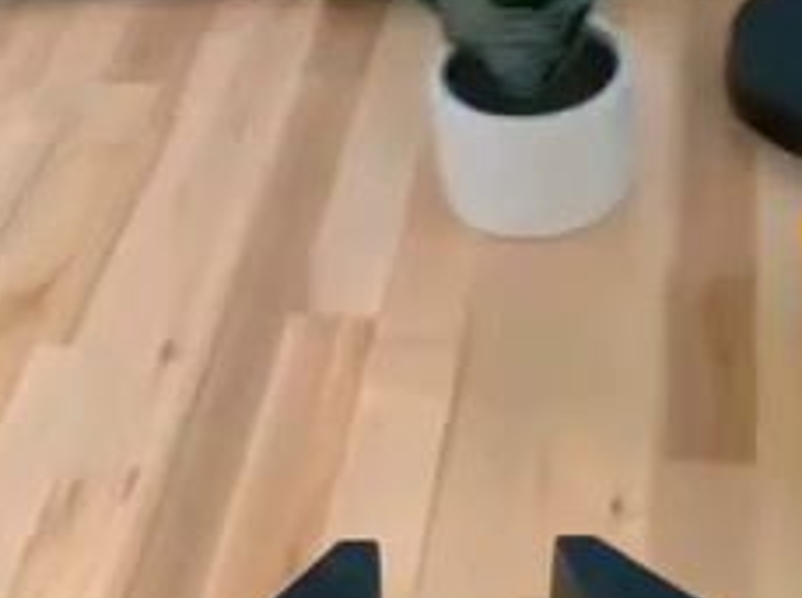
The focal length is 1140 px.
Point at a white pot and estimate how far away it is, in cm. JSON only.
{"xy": [530, 166], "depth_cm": 54.6}
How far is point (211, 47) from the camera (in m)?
0.73
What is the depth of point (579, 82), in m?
0.55
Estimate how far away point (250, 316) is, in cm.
57.3
